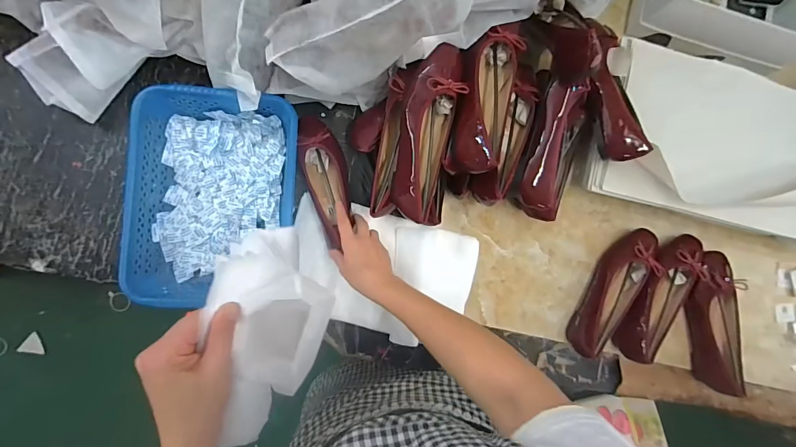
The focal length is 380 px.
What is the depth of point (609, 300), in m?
0.657
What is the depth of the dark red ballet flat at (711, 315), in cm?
71.7
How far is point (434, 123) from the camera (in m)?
0.545
